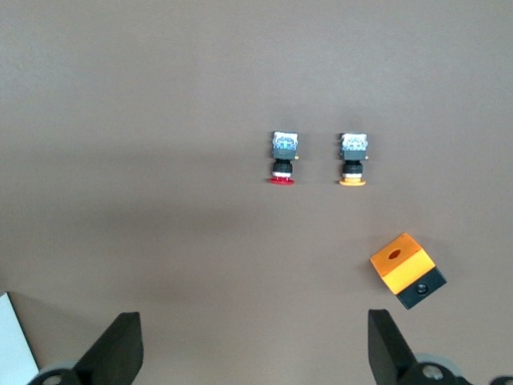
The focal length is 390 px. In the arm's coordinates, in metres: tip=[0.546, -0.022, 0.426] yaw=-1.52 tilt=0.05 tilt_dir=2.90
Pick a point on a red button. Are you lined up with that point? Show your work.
Red button: pixel (282, 158)
Going straight down, the gripper lands at: (274, 173)
Offset right in the image ≈ 0.012 m
Offset up in the image ≈ 0.022 m
Image right, in the arm's axes = (cos(yaw), sin(yaw)) = (cos(-1.52), sin(-1.52)) = (0.051, -0.999)
Image up, in the arm's axes = (-sin(yaw), cos(yaw)) = (0.999, 0.051)
Move = offset right × image right + offset up × image up = 0.012 × (0.051, -0.999) + 0.022 × (0.999, 0.051) = (0.023, -0.011) m
Goal = tip + move = (0.546, -0.022) + (0.023, -0.011) = (0.569, -0.033) m
Distance to move = √(0.023² + (-0.011)²) = 0.025 m
Lined up (within 0.02 m)? 0.025 ≥ 0.02, so no
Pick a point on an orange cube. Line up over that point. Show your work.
Orange cube: pixel (407, 271)
Going straight down, the gripper lands at: (274, 173)
Offset right in the image ≈ 0.186 m
Offset up in the image ≈ -0.135 m
Image right, in the arm's axes = (cos(yaw), sin(yaw)) = (cos(-1.52), sin(-1.52)) = (0.051, -0.999)
Image up, in the arm's axes = (-sin(yaw), cos(yaw)) = (0.999, 0.051)
Move = offset right × image right + offset up × image up = 0.186 × (0.051, -0.999) + (-0.135) × (0.999, 0.051) = (-0.125, -0.193) m
Goal = tip + move = (0.546, -0.022) + (-0.125, -0.193) = (0.421, -0.215) m
Distance to move = √((-0.125)² + (-0.193)²) = 0.230 m
Lined up to begin with (within 0.02 m)? 0.230 ≥ 0.02, so no
